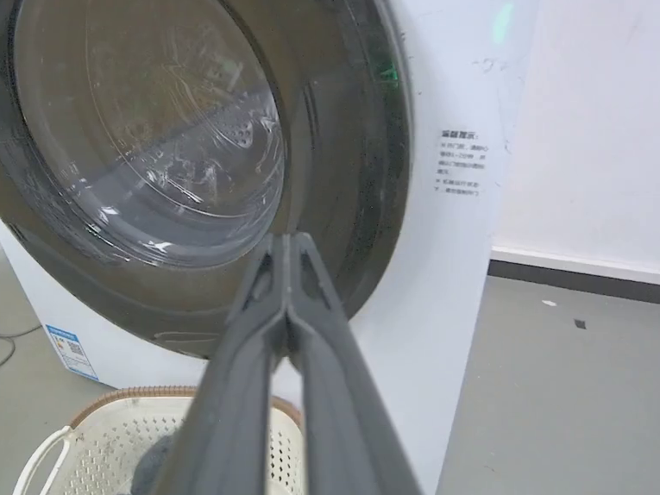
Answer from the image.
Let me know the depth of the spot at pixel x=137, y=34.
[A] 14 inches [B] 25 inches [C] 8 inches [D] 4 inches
[A] 14 inches

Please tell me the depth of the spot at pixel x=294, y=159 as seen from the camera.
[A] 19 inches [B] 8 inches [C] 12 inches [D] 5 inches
[C] 12 inches

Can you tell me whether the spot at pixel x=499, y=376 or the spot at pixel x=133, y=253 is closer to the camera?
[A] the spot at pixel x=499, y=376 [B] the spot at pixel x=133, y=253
[B] the spot at pixel x=133, y=253

